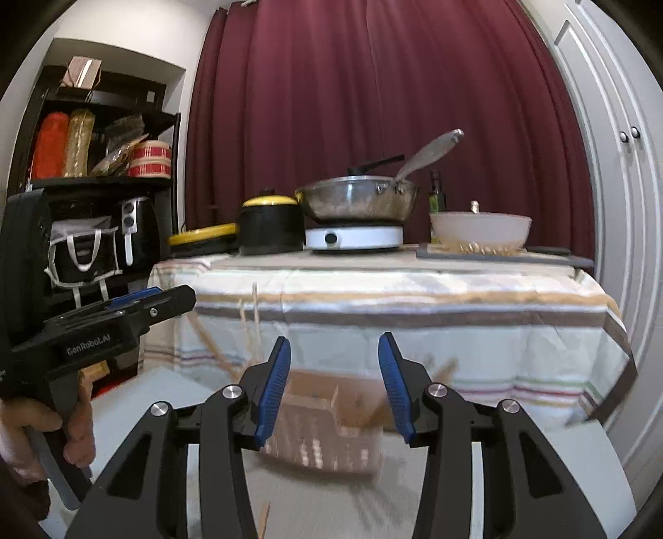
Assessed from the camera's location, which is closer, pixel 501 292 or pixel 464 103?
pixel 501 292

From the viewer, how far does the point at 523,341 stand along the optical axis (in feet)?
1.06

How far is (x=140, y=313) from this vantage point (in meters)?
0.12

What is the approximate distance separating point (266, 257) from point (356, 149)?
566mm

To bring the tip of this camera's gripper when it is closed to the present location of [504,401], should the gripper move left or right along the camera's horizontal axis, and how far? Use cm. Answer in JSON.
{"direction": "right", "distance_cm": 5.6}

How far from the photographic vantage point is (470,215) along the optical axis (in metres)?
0.39

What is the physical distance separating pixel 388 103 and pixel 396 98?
0.133ft

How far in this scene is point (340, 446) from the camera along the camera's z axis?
24.4 cm

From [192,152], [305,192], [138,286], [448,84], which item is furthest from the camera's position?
[192,152]

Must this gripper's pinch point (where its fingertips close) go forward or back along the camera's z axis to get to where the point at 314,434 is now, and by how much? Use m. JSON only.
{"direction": "forward", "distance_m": 0.117}

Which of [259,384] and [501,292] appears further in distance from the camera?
[501,292]

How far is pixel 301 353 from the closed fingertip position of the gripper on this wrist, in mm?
373

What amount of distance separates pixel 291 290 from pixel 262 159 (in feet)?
2.55

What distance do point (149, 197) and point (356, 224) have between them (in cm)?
101.9

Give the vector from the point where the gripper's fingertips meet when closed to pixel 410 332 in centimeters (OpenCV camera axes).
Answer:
(12.4, 5.0, 26.4)

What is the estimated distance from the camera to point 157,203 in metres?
0.96

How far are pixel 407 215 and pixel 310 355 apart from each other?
1.275 ft

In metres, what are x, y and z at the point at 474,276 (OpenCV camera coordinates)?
(0.242, -0.005, 0.389)

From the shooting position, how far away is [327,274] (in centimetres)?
50.1

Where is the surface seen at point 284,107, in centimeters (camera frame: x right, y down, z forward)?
(-21.7, -76.7, 93.0)

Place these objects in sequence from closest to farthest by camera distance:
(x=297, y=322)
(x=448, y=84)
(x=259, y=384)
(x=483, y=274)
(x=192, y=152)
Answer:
(x=259, y=384)
(x=483, y=274)
(x=297, y=322)
(x=448, y=84)
(x=192, y=152)

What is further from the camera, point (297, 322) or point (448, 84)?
point (448, 84)

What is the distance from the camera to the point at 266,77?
889mm

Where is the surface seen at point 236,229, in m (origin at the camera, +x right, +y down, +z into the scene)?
(-0.304, -0.156, 0.743)

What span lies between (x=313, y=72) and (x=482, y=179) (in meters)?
0.81

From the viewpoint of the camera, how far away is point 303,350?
476 millimetres

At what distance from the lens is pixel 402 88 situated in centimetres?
73.4
